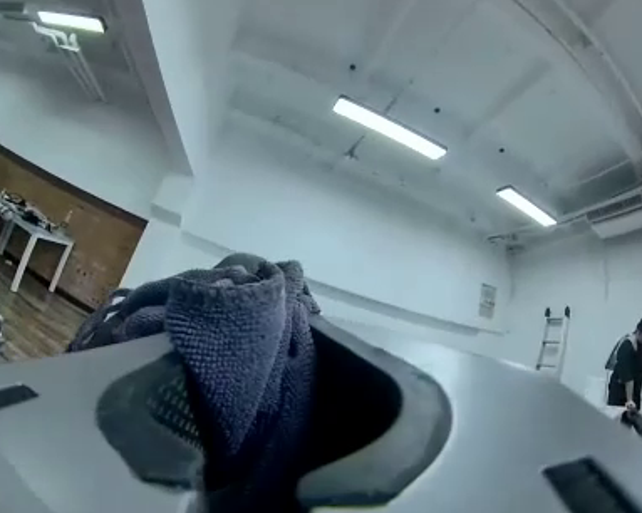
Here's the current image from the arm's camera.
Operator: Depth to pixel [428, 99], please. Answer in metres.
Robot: Pixel [428, 99] sits about 2.374 metres away.
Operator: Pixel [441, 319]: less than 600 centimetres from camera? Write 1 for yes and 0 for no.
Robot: 1
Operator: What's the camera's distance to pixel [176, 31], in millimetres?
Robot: The camera is 1013 millimetres from pixel [176, 31].
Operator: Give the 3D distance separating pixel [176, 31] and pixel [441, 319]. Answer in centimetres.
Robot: About 468.1 centimetres, straight-line.
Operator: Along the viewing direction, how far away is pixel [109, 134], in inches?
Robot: About 97.9 inches from the camera.
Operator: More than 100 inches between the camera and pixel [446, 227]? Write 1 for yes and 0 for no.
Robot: 1
